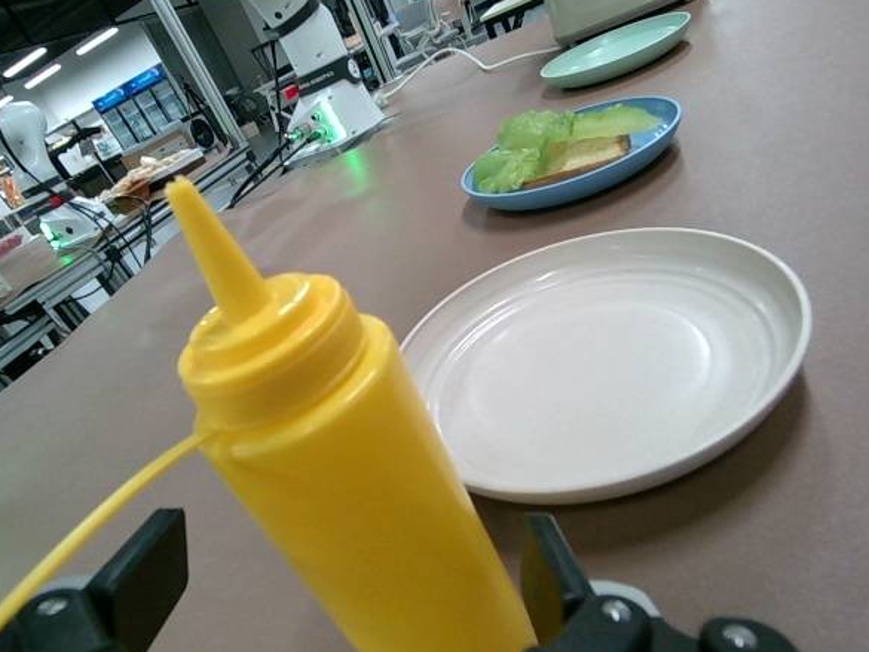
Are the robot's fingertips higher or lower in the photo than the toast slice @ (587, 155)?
lower
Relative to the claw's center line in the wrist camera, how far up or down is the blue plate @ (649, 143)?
16.0cm up
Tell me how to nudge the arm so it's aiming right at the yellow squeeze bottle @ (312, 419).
0.5cm left, 4.8cm up
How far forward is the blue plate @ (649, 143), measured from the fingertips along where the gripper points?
29.2cm
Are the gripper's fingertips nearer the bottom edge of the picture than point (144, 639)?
nope
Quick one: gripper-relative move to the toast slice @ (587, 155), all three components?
17.7cm right, 15.9cm up, 34.5cm forward
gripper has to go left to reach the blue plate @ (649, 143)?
nope
